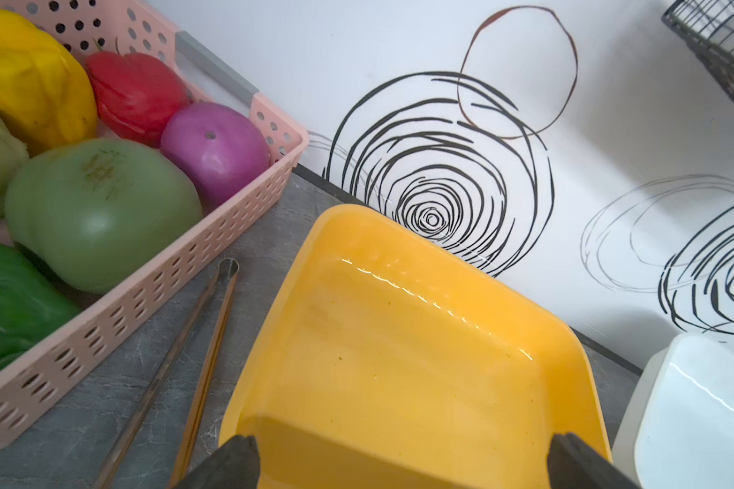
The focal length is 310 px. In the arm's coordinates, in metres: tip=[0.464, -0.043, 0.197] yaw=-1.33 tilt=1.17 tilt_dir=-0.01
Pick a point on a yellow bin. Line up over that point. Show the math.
Yellow bin: pixel (412, 384)
Where the gripper would land: (271, 488)
Gap right in the image ≈ 0.120 m
Gap up in the image ≈ 0.087 m
Image right, in the arm's axes = (cos(yaw), sin(yaw)) = (cos(-1.33), sin(-1.33)) = (0.238, -0.971)
Image up, in the arm's axes = (-sin(yaw), cos(yaw)) = (0.971, 0.238)
Move = gap right · image right + gap up · image up = 0.120 · (0.238, -0.971) + 0.087 · (0.971, 0.238) = (0.113, -0.096) m
New position = tip + move = (0.464, -0.043) + (0.113, -0.096) = (0.577, -0.139) m
Length of the move = √(0.113² + (-0.096)²) = 0.148 m
Lined up to begin with (within 0.02 m)? 0.148 ≥ 0.02, so no
